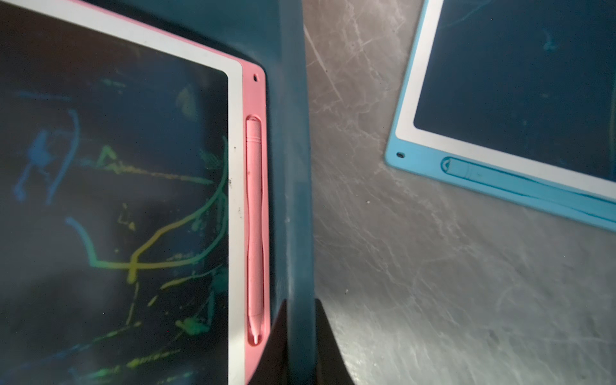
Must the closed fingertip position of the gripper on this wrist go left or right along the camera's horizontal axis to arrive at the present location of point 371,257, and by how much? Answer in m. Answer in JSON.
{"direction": "right", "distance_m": 0.043}

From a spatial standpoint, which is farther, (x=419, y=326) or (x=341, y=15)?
(x=341, y=15)

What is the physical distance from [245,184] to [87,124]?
7.7 cm

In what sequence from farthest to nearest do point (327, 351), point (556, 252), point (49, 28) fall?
point (556, 252) > point (49, 28) > point (327, 351)

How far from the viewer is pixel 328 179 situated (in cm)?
14.2

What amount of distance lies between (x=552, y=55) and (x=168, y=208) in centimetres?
23.8

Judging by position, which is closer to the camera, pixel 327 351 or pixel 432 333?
pixel 327 351

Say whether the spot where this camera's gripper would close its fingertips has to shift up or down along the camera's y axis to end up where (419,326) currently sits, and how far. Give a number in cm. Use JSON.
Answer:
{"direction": "down", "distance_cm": 2.6}

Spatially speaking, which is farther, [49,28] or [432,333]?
[432,333]

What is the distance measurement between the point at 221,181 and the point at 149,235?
0.043m

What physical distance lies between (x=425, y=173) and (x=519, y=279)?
0.078 meters

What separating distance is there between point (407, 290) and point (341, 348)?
5.2 centimetres

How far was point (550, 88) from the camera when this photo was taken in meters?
0.129

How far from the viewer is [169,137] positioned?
11.3 centimetres

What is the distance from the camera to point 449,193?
134mm

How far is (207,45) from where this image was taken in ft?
0.416

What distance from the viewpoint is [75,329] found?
0.322ft

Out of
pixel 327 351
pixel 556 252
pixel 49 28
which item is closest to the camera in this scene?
pixel 327 351

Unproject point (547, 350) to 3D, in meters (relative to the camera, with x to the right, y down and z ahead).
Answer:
(0.139, 0.085, 0.121)

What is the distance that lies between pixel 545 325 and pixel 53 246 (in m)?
0.256

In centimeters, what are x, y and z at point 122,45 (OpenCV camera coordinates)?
(-9.0, -6.7, 10.8)

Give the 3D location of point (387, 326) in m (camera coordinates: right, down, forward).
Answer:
(0.052, 0.078, 0.130)

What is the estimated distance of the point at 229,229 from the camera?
123 mm

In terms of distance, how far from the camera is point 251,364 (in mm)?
121

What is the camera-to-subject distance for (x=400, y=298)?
131 millimetres

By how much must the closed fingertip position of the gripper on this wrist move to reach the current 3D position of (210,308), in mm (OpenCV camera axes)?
(-51, 11, 24)

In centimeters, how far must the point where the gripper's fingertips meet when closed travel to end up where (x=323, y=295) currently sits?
4.4
